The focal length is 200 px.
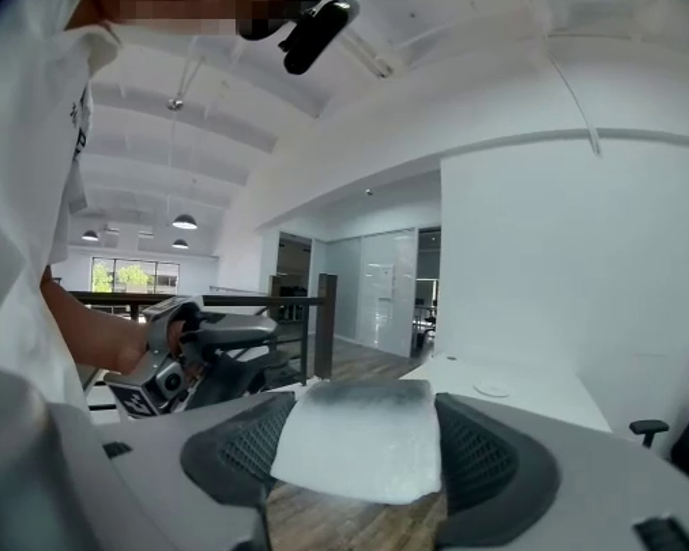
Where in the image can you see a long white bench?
(552, 410)

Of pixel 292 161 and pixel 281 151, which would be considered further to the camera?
pixel 281 151

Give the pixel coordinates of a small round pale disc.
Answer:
(490, 389)

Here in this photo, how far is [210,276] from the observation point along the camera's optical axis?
687.6cm

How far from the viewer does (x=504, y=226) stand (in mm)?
1021

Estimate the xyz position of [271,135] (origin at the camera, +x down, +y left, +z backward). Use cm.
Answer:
(-276.5, 146.0, -362.6)

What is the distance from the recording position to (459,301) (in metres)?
1.182

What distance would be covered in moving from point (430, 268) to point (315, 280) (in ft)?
10.160

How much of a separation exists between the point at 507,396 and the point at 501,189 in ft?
3.873

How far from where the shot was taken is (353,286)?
5048mm

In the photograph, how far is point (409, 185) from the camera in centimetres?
383.8

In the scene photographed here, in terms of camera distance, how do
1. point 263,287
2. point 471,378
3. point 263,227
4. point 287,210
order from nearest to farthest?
point 471,378 < point 287,210 < point 263,227 < point 263,287

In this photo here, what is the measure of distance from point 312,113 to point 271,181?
60.42 inches

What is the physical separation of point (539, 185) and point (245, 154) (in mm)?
5164

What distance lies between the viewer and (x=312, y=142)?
2774mm

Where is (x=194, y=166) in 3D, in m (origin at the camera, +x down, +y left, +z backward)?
(-2.655, 3.619, -4.168)

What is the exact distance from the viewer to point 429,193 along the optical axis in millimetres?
3517

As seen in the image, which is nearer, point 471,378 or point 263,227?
point 471,378

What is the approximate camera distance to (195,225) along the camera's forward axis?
4.398m
